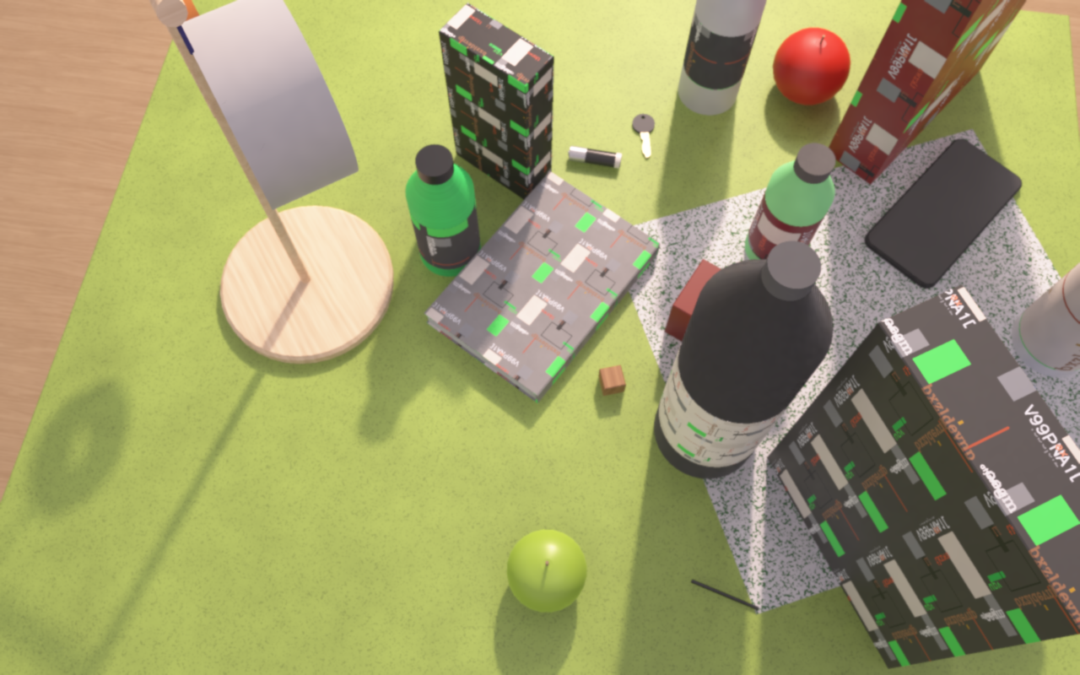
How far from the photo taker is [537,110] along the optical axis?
790 mm

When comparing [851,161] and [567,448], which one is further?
[851,161]

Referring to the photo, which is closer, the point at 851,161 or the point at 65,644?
the point at 65,644

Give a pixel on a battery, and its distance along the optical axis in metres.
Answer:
(595,156), 0.907 metres

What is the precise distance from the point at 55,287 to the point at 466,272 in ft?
3.445

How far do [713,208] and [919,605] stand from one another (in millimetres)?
410

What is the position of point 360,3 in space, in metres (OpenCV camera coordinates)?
(-0.188, -0.351, 0.996)

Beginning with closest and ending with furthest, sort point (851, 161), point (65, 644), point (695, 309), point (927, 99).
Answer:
point (695, 309)
point (65, 644)
point (927, 99)
point (851, 161)

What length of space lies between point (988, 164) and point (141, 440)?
2.686 feet

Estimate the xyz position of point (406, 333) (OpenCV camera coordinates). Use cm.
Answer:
(-12.0, -0.3, 85.1)

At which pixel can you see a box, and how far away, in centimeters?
(499, 99), 78.4 centimeters

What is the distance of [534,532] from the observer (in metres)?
0.741

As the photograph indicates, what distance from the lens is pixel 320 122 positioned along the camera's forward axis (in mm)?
445

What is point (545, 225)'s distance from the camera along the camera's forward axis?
2.851 feet

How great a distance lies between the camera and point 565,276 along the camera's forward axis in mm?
849

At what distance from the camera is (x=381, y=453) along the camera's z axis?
80.8 centimetres

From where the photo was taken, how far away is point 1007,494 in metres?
0.502

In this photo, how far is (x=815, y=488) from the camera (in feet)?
2.399

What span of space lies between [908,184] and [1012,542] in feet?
1.619
